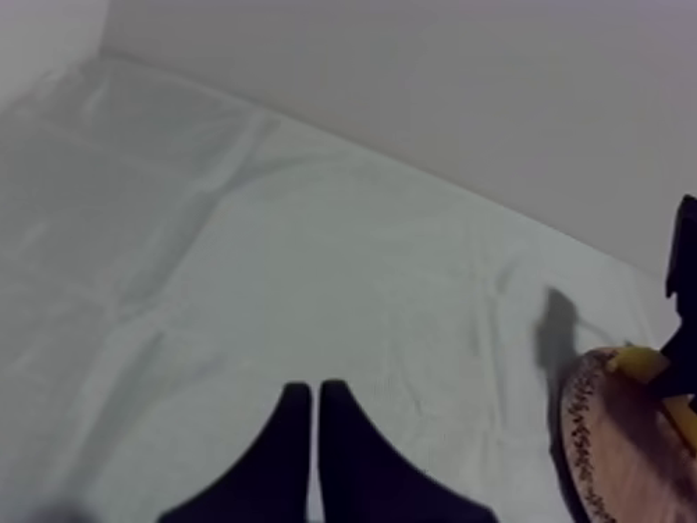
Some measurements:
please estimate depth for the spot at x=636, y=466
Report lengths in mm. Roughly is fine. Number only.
373
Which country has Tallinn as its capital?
Estonia
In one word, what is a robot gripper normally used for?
Grasping
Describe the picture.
A pale, creased surface with dark gripper jaws at the bottom and, at the right edge, a round pinkish item with a patterned rim, a yellow object on it and a black shape touching it.
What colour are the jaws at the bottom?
The jaws at the bottom are black.
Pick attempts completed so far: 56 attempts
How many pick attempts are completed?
56 attempts have been completed so far.
